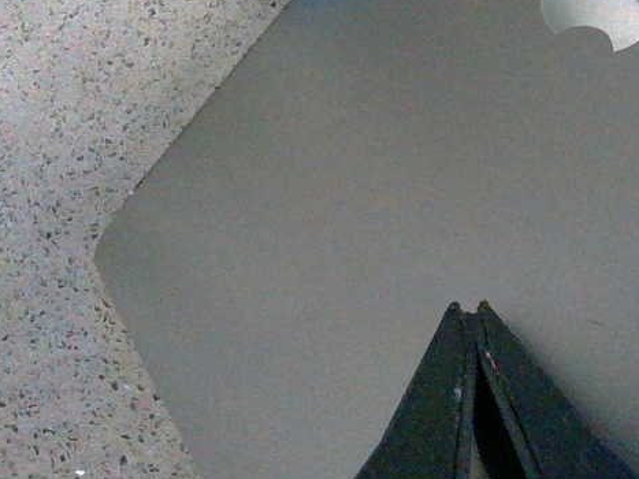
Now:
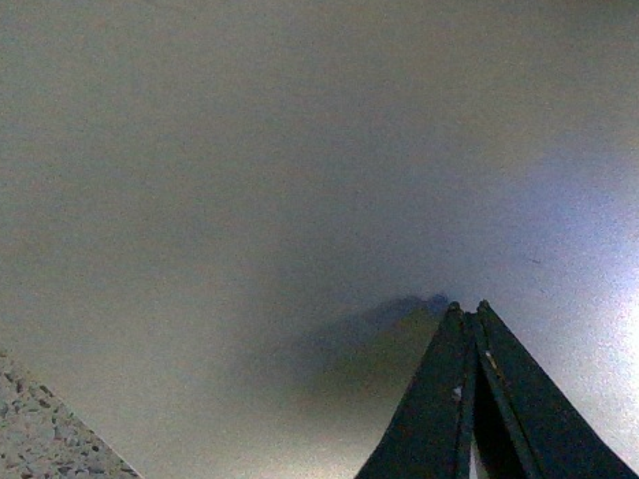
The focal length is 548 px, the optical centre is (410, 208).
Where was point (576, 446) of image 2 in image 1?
on the gripper
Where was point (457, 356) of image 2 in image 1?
on the gripper
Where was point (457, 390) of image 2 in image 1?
on the gripper
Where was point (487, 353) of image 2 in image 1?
on the gripper
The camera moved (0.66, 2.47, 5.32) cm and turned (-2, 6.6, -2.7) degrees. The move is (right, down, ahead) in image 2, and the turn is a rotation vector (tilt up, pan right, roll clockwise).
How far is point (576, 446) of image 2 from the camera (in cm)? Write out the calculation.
Match in image 1: it moves with the camera, so can't triangulate
Estimated depth: about 6.6 cm
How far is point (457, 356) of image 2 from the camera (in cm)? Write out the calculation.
Match in image 1: it moves with the camera, so can't triangulate
Estimated depth: about 8.1 cm
